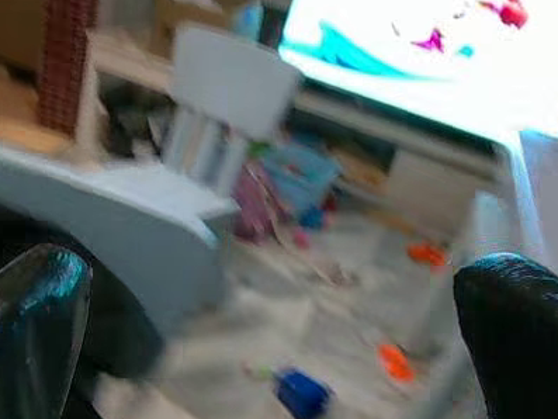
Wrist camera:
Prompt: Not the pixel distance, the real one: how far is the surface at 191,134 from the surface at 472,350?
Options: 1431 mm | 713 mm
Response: 1431 mm

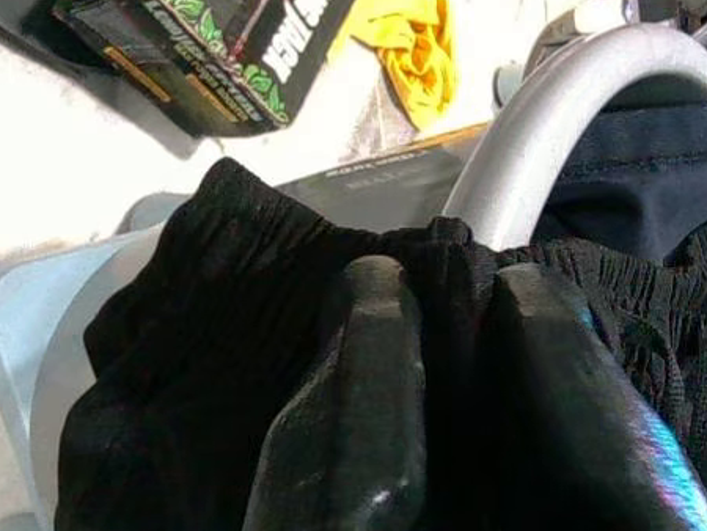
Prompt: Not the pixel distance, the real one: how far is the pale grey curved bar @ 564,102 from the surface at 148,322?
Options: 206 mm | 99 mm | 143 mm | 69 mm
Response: 99 mm

